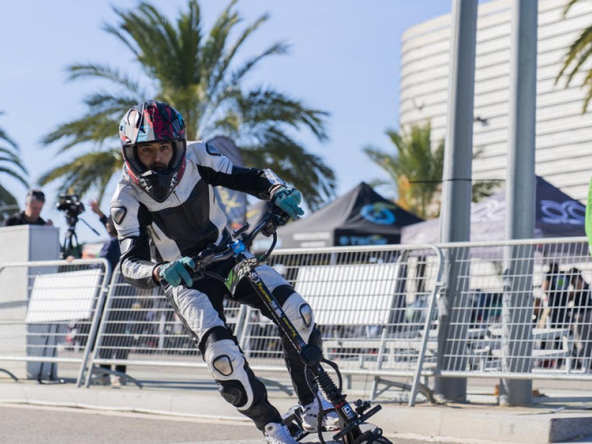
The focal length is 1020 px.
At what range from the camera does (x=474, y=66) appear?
8435 mm

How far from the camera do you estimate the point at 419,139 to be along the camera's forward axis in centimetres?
3659

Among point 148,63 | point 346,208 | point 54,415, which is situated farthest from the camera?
point 148,63

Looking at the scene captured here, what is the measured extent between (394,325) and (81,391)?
3.05 metres

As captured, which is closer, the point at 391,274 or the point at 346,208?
the point at 391,274

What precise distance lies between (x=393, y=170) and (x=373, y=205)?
19.9 m

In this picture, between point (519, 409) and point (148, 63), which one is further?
point (148, 63)

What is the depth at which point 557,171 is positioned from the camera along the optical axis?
46.3 metres

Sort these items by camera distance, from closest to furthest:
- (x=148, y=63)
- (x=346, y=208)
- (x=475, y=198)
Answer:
1. (x=346, y=208)
2. (x=148, y=63)
3. (x=475, y=198)

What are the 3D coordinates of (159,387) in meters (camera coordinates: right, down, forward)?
(-1.34, 1.62, 10.01)

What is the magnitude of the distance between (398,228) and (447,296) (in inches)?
439

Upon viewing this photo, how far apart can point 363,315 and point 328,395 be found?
3602 mm

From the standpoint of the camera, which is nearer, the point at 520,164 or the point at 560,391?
the point at 520,164

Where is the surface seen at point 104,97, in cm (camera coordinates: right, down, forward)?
(-453, -294, 2410)

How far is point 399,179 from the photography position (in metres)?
38.7

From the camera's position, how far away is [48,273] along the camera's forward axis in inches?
419

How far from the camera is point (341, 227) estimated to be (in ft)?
61.3

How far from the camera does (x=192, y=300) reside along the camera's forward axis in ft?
17.5

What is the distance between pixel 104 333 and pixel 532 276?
4227mm

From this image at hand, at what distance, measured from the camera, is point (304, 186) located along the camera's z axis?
25.0 metres

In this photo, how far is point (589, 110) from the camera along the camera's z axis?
1774 inches

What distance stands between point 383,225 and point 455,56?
34.8ft

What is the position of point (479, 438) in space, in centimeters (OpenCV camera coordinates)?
(119, 141, 662)
